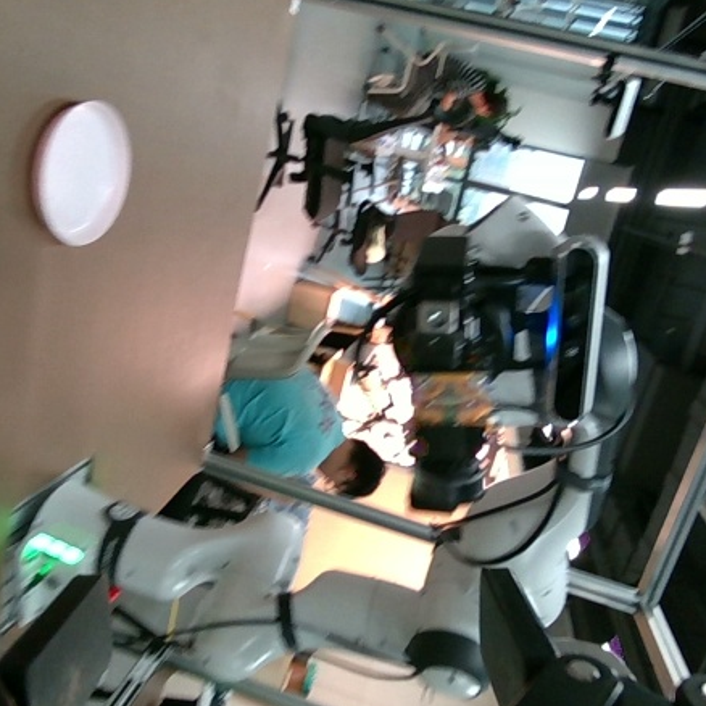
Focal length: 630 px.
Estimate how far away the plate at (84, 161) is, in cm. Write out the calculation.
True size ≈ 18.6 cm
Opposite edges: (83, 102), (83, 244)
Size in the image = 244 - 102 = 142 px
Distance from the camera = focal length * true size / size in the image = 630 * 18.6 / 142 = 82.5 cm
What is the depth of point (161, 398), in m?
1.316
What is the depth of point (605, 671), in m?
0.102
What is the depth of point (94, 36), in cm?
78.2
